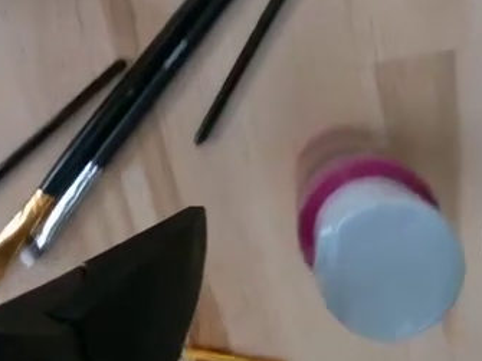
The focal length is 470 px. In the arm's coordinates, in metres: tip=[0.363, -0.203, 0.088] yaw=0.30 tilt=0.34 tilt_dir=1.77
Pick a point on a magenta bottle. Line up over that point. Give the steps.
Magenta bottle: pixel (377, 248)
Where the gripper would land: (349, 238)
Gap right in the image ≈ 0.002 m
Gap up in the image ≈ 0.004 m
Image right, in the arm's axes = (cos(yaw), sin(yaw)) = (cos(0.30), sin(0.30)) = (0.955, 0.296)
Image up, in the arm's axes = (-sin(yaw), cos(yaw)) = (-0.296, 0.955)
Move = gap right × image right + gap up × image up = 0.002 × (0.955, 0.296) + 0.004 × (-0.296, 0.955) = (0.001, 0.004) m
Goal = tip + move = (0.363, -0.203) + (0.001, 0.004) = (0.364, -0.199) m
Length of the move = √(0.001² + 0.004²) = 0.004 m
Lined up before the move (within 0.02 m)? 0.004 < 0.02, so yes
